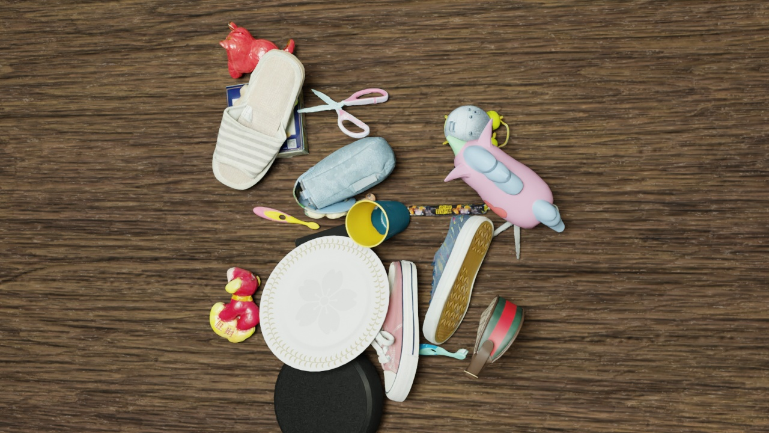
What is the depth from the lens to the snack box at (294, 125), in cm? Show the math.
Opposite edges: (227, 104), (303, 104)
Actual span across the view ≈ 14.5 cm
Apparent span = 303 − 227 = 76 px
Focal length ≈ 550 px
Distance = focal length × actual span / apparent span = 550 × 14.5 / 76 = 104.9 cm
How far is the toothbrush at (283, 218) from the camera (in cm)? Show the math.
Opposite edges: (253, 209), (319, 228)
Actual span across the view ≈ 12.9 cm
Apparent span = √((319 − 253)² + (228 − 209)²) = 69 px
Distance = focal length × actual span / apparent span = 550 × 12.9 / 69 = 102.8 cm
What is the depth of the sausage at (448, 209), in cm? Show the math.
Opposite edges: (408, 210), (489, 209)
Actual span across the view ≈ 14.7 cm
Apparent span = √((489 − 408)² + (210 − 209)²) = 81 px
Distance = focal length × actual span / apparent span = 550 × 14.7 / 81 = 99.8 cm
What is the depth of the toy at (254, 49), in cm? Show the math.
Opposite edges: (219, 43), (294, 43)
Actual span across the view ≈ 14.0 cm
Apparent span = 294 − 219 = 75 px
Distance = focal length × actual span / apparent span = 550 × 14.0 / 75 = 102.7 cm
